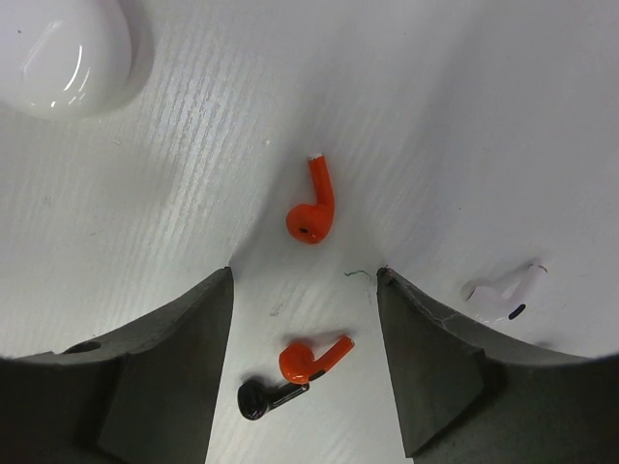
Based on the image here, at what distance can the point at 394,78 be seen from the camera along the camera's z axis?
124 millimetres

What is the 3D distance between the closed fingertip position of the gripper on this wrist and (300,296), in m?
0.011

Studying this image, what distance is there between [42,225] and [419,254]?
0.492ft

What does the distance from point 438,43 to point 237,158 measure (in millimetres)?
77

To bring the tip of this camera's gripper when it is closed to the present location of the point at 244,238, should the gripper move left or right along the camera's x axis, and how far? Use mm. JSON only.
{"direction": "left", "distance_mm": 24}

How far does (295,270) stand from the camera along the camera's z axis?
0.497ft

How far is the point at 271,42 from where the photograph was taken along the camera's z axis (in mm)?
122

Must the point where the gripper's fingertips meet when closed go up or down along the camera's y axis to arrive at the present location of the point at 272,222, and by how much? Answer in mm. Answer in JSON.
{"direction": "up", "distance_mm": 21}

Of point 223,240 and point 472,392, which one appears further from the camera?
point 223,240

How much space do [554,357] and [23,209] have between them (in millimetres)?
178

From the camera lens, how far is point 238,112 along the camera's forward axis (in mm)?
130

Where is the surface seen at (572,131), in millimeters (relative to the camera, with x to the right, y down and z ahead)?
(90, -35, 128)

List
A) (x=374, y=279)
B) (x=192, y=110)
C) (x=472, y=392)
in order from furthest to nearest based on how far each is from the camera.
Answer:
1. (x=374, y=279)
2. (x=192, y=110)
3. (x=472, y=392)

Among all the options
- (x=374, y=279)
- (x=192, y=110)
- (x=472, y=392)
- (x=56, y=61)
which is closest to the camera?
(x=472, y=392)

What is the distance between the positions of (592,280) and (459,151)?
78 mm

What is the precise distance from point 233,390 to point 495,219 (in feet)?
0.445

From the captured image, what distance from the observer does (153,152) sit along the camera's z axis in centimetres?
13.7

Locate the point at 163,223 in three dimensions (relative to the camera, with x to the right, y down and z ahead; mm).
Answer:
(-57, -4, 147)

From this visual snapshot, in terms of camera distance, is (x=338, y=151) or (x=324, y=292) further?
(x=324, y=292)

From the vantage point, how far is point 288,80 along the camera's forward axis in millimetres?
126

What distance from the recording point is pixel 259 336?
0.539 ft

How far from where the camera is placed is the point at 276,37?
0.398 feet

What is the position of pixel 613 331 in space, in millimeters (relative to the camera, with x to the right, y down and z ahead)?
(127, 41, 156)

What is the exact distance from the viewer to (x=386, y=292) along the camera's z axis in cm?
13.3

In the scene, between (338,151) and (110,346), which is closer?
(110,346)

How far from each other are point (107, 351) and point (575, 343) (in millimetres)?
177

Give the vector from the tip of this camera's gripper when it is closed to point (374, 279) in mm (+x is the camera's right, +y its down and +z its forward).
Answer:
(28, 2, 2)
